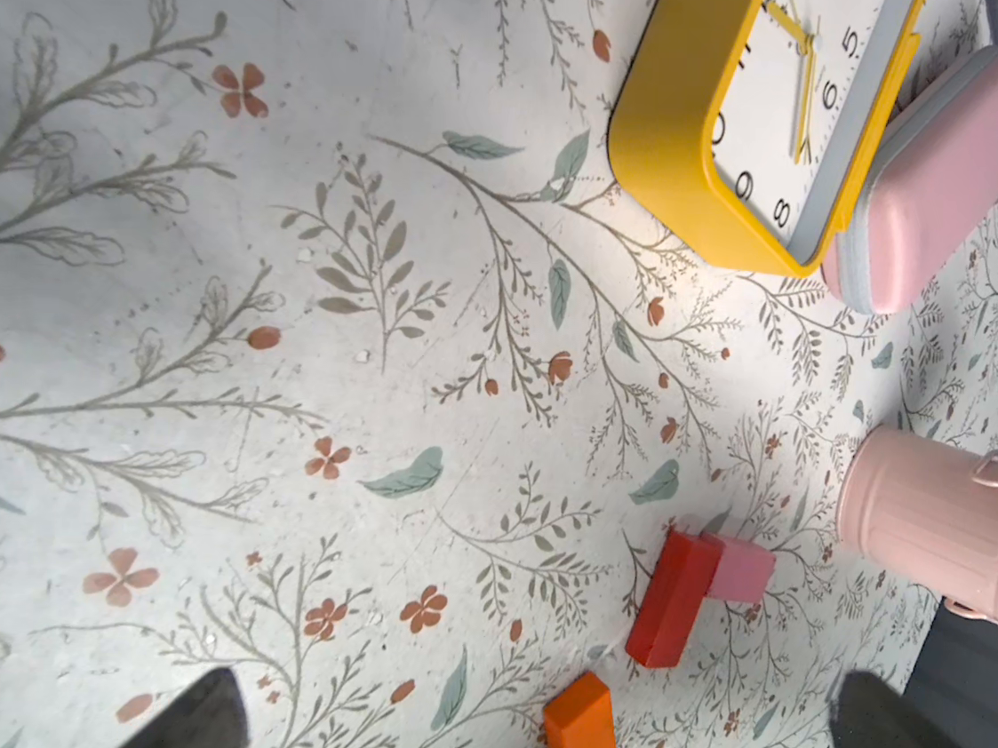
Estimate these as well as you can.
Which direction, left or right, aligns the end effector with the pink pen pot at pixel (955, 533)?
Right, that's it.

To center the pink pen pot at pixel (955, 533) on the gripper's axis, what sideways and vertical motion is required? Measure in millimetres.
It's 247 millimetres right and 159 millimetres down in the gripper's frame.

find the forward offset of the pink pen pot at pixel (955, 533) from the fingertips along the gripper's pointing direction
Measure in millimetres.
That'd be 214 millimetres.

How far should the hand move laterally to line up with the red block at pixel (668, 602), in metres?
0.059 metres right, roughly.

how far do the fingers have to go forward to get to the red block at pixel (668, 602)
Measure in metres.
Still 0.141 metres.

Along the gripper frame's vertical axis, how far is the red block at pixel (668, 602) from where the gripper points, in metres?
In the gripper frame, the vertical correction needed to align with the red block at pixel (668, 602) is 0.133 metres down.

